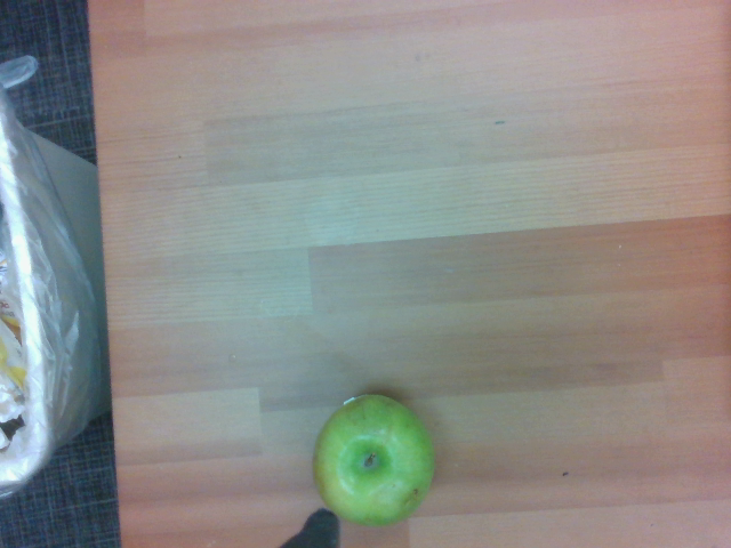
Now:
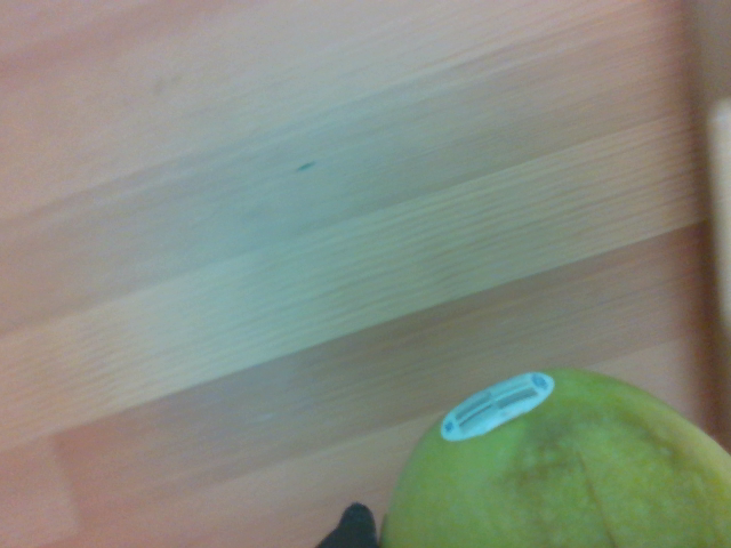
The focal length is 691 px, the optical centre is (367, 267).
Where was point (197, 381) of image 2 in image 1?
[409, 237]
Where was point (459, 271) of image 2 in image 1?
[591, 207]
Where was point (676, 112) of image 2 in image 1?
out of view
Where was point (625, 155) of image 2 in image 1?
[710, 160]
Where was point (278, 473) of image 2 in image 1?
[444, 308]
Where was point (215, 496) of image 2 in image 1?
[403, 310]
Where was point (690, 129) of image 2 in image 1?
out of view
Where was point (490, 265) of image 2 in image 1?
[612, 208]
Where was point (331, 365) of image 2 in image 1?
[495, 248]
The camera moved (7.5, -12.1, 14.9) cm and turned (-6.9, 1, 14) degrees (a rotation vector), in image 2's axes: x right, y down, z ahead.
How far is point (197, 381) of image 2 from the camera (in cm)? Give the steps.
Same point in image 1: (409, 237)
Lens distortion: small
With the camera's turn undone = (409, 237) rotated by (6.9, -1, -14) degrees = (379, 146)
Disparity in y = 146 - 381 = -235 px
Pixels from centre = 146 - 267 = -121 px
Depth = (focal length × move down - pixels from centre × move ahead) / disparity = (691 × (-12.1) - (-121) × 14.9) / (-235) = (-8361.1 - (-1802.9)) / (-235) = -6558.2 / (-235) = 27.9 cm
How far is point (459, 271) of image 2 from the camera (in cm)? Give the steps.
Same point in image 1: (591, 207)
Lens distortion: small
With the camera's turn undone = (591, 207) rotated by (6.9, -1, -14) degrees = (551, 71)
Disparity in y = 71 - 271 = -200 px
Pixels from centre = 71 - 267 = -196 px
Depth = (focal length × move down - pixels from centre × move ahead) / disparity = (691 × (-12.1) - (-196) × 14.9) / (-200) = (-8361.1 - (-2920.4)) / (-200) = -5440.7 / (-200) = 27.2 cm
